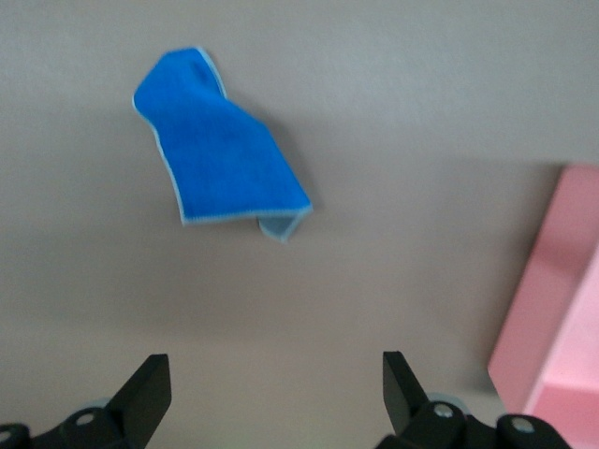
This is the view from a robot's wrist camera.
The blue cloth at 227,167 is on the left or the right of the end effector?
left
Is the blue cloth at 227,167 beyond where the jaws end up after a 20 inches advance along their pointing direction?
no
wrist view, fingers at the blue cloth at 227,167, up or down?
up
